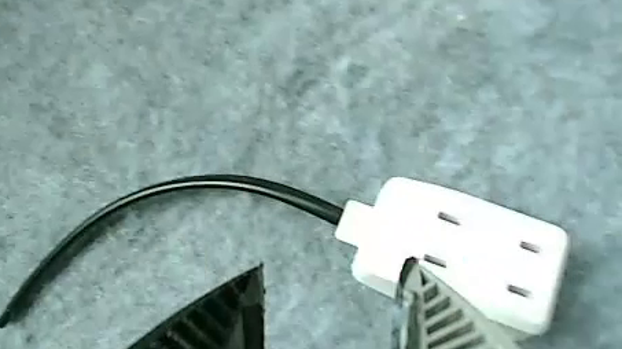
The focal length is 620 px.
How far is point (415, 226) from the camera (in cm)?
16.2
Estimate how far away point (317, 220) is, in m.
0.18
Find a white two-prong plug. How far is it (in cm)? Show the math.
Position in the image: (501, 259)
Endpoints: (340, 220), (560, 281)
Apparent size = sqrt((560 - 340)^2 + (281 - 220)^2) = 228 px
Physical size: about 5.9 cm
Depth = focal length * physical size / apparent size = 620 * 5.9 / 228 = 16.0 cm
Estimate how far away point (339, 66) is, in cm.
17.6
